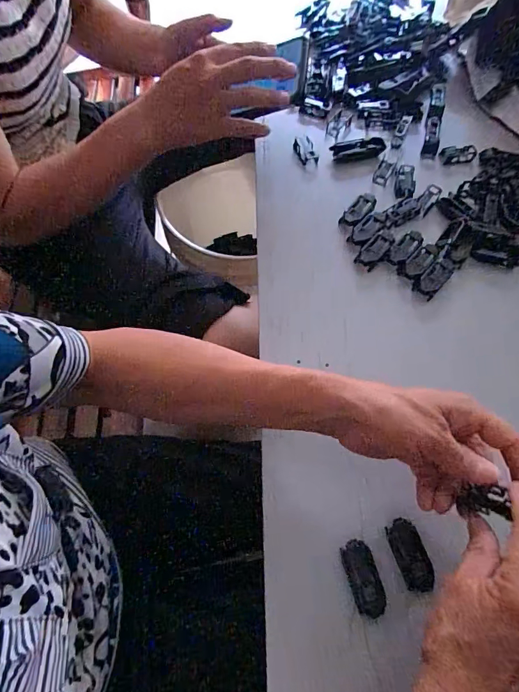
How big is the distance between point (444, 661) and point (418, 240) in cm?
36.2

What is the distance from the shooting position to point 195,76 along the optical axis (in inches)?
15.36

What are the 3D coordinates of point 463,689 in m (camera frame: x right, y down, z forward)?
(0.107, 0.181, 0.213)

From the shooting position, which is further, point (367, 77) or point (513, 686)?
point (367, 77)

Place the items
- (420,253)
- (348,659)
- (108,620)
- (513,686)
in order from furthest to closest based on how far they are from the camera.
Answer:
1. (420,253)
2. (108,620)
3. (348,659)
4. (513,686)

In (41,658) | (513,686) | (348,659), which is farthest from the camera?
(348,659)

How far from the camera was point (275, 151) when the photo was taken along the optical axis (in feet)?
1.612

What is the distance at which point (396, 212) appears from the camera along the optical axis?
447 mm

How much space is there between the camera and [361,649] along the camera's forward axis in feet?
0.986

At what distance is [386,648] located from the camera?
29.5 centimetres

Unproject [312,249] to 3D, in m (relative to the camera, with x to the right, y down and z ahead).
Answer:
(0.058, -0.105, 0.436)

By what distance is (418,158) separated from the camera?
0.486 m

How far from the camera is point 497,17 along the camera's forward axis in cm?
51.8

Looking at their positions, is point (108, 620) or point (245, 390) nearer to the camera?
point (245, 390)

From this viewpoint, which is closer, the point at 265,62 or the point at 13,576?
the point at 13,576

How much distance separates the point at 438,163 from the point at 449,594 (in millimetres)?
459

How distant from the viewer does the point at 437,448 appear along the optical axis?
26.7 centimetres

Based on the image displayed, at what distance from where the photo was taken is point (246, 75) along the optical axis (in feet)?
1.283

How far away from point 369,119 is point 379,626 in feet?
1.814

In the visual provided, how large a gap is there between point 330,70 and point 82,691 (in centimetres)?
72.0

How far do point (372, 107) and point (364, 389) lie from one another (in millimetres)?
426

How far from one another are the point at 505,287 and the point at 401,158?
0.660ft

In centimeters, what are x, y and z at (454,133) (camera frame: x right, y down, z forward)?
(24.6, -26.7, 49.9)
